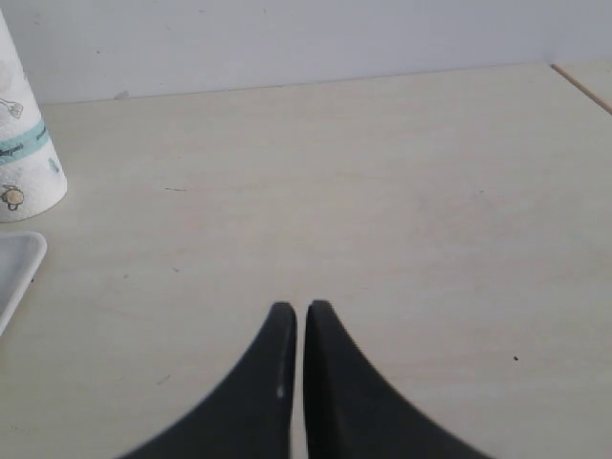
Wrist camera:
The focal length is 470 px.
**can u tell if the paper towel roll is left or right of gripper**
left

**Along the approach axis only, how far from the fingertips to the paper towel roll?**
about 12.5 in

